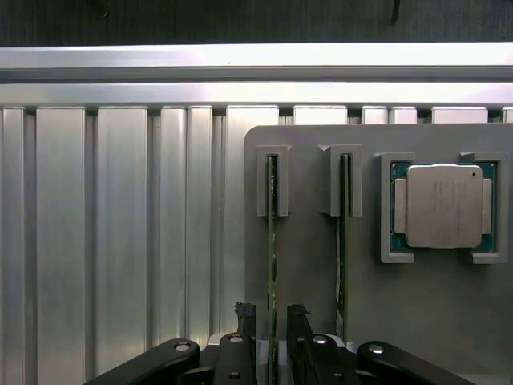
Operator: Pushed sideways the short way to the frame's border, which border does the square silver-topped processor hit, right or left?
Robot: right
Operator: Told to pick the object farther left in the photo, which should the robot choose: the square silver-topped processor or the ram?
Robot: the ram
